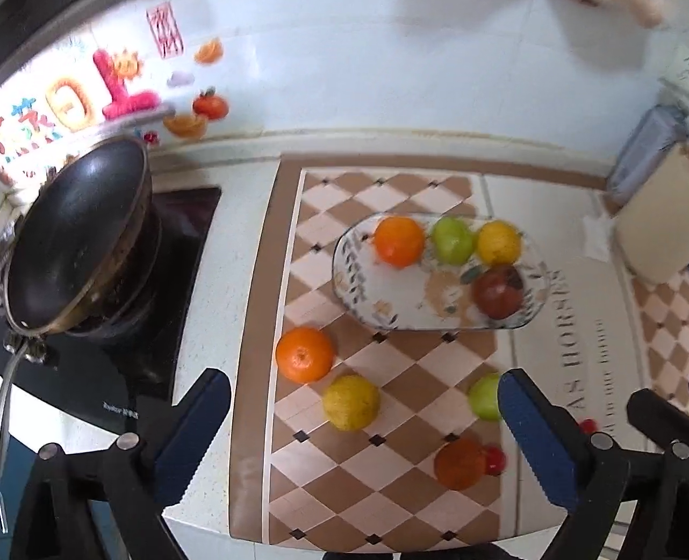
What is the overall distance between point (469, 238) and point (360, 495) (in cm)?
32.4

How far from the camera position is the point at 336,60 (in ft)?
1.211

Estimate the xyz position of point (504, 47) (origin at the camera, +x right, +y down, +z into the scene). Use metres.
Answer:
(0.206, -0.307, 0.316)

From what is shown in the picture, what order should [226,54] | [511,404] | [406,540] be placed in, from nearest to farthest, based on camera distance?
[511,404] → [406,540] → [226,54]

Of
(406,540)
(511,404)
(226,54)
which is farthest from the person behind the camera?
(226,54)

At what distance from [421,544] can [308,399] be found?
21.7cm

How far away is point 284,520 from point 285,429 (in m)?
0.112

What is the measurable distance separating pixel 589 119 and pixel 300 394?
601mm

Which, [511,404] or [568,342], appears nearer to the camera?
[511,404]

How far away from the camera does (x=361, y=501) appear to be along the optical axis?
0.988 feet

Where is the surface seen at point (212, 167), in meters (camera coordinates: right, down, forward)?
(-0.238, -0.197, 0.530)

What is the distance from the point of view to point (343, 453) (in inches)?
12.89

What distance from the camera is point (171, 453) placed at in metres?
0.069

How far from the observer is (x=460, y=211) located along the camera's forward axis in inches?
17.97

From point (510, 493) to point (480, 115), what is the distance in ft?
1.713

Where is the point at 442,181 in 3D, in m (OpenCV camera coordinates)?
(0.151, -0.153, 0.483)

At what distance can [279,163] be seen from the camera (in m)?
0.519

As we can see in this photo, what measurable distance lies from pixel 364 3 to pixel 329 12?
0.142 feet

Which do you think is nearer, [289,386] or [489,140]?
[289,386]

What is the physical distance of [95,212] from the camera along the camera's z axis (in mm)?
415

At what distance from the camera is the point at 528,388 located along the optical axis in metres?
0.089

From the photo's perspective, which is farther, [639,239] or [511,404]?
[639,239]

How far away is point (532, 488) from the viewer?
0.284 meters
